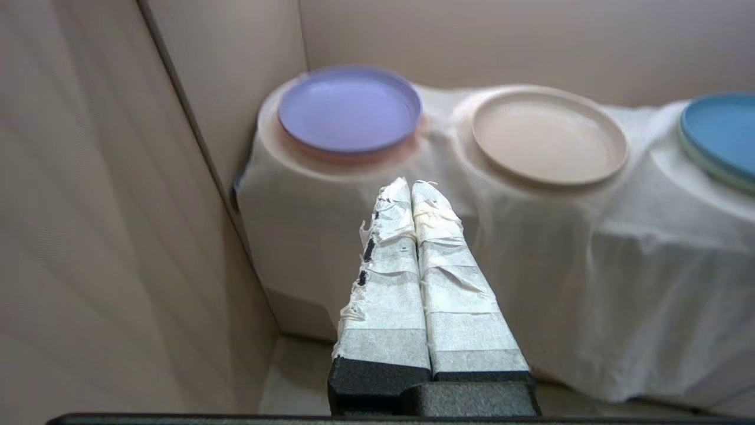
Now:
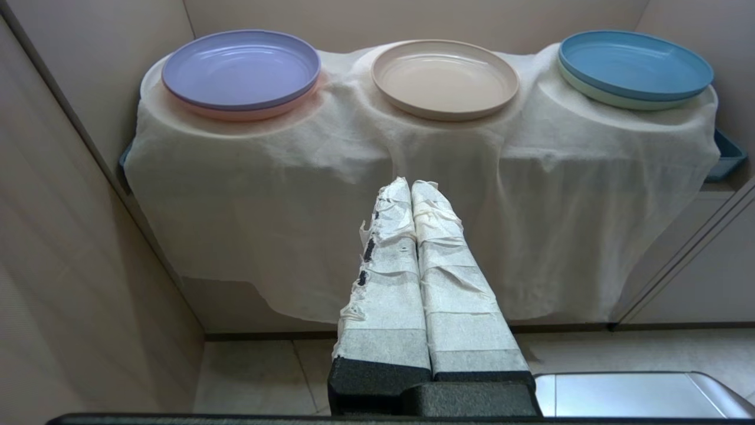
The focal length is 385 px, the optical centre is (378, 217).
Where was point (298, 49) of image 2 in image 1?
[403, 93]
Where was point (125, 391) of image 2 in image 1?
[210, 383]
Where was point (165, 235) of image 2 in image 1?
[260, 250]
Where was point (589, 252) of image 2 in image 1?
[682, 341]
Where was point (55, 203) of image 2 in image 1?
[182, 224]
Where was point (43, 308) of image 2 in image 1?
[162, 312]
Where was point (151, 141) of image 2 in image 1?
[261, 171]
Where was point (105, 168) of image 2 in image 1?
[221, 189]
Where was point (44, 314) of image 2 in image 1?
[162, 317]
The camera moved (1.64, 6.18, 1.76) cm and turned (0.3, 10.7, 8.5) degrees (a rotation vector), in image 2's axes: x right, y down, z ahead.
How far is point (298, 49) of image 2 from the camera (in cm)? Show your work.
Match in image 1: (403, 93)
Lens distortion: small
Without the rotation = (403, 93) rotated by (-0.3, -10.7, -8.5) degrees = (312, 97)
Disparity in y = 97 − 49 = 48 px
Pixels from centre = 97 − 217 = -120 px
Depth = (focal length × move down − pixels from centre × move ahead) / disparity = (385 × 6.18 − (-120) × 1.76) / 48 = (2379.3 − (-211.2)) / 48 = 2590.5 / 48 = 54.0 cm
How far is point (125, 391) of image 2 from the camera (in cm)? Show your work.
Match in image 1: (210, 383)
Lens distortion: small
Without the rotation = (210, 383) rotated by (-0.3, -10.7, -8.5) degrees = (146, 434)
Disparity in y = 434 − 391 = 43 px
Pixels from centre = 434 − 217 = 217 px
Depth = (focal length × move down − pixels from centre × move ahead) / disparity = (385 × 6.18 − 217 × 1.76) / 43 = (2379.3 − 381.92) / 43 = 1997.38 / 43 = 46.5 cm
